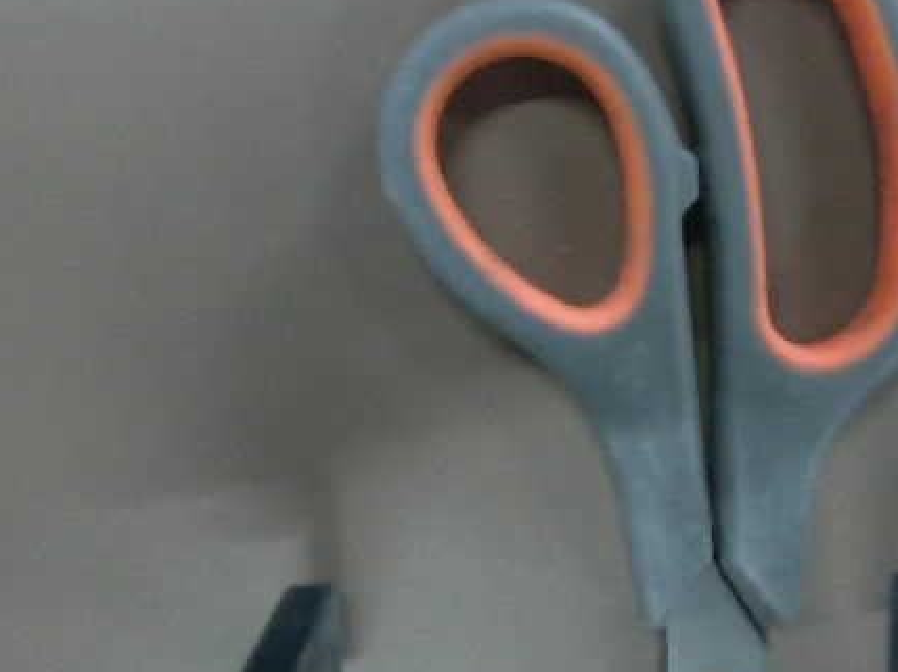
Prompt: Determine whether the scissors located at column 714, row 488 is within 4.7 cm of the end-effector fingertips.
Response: yes

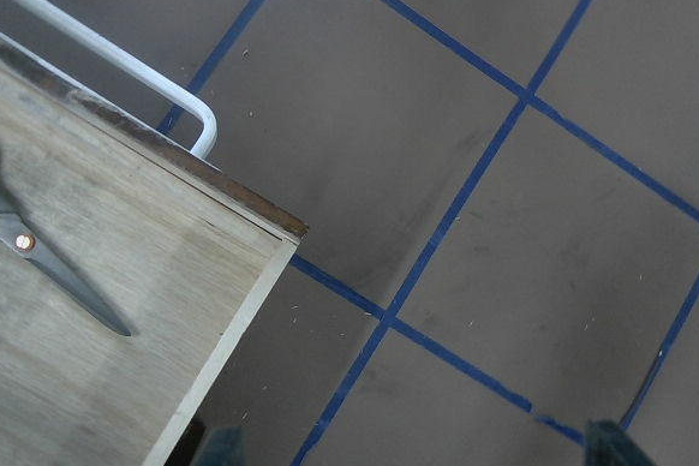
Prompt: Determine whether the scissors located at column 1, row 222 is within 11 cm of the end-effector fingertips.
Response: no

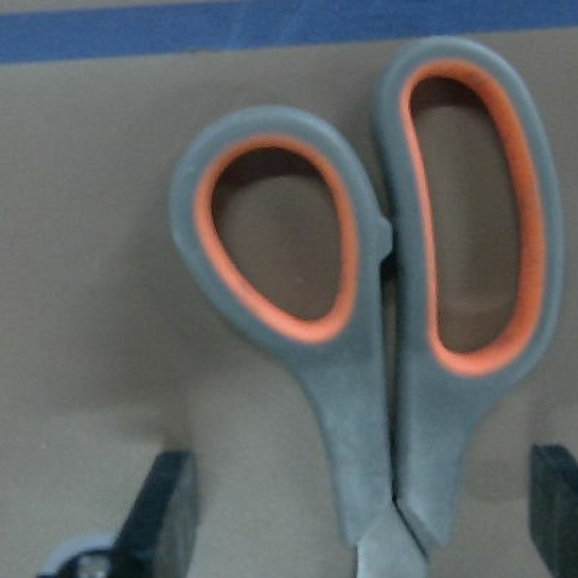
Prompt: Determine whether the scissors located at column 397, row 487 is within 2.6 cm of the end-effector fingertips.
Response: yes

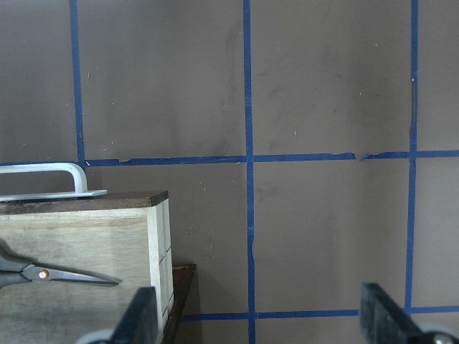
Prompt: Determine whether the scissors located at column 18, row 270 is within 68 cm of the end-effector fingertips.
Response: yes

